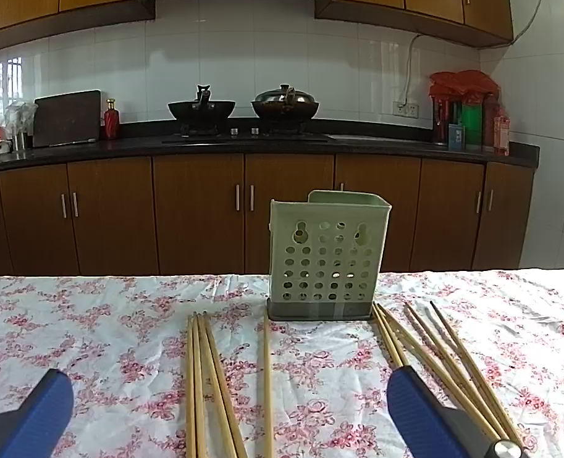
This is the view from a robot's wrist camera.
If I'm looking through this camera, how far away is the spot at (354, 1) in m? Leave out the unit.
1.60
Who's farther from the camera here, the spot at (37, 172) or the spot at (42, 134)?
spot at (42, 134)
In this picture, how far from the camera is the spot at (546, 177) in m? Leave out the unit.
1.64
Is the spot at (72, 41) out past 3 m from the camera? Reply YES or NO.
NO.
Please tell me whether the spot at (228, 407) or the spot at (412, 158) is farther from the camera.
spot at (412, 158)
